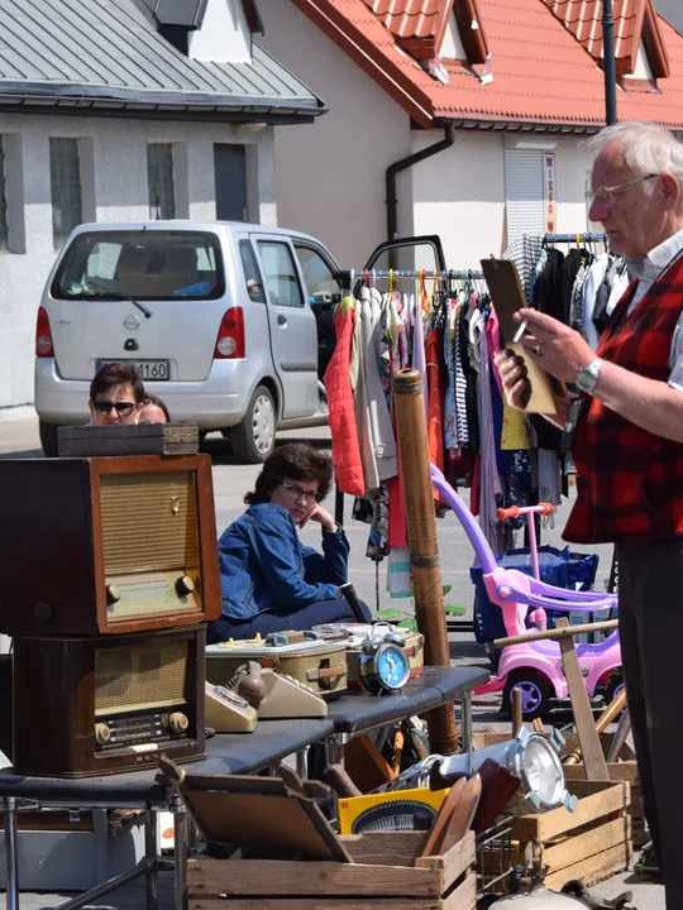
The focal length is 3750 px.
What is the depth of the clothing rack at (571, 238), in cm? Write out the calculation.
Opposite edges: (542, 239), (607, 237)
Actual size ≈ 32.6 cm
Apparent size = √((607 − 542)² + (239 − 237)²) = 65 px
Depth = focal length × actual size / apparent size = 3750 × 32.6 / 65 = 1880.8 cm
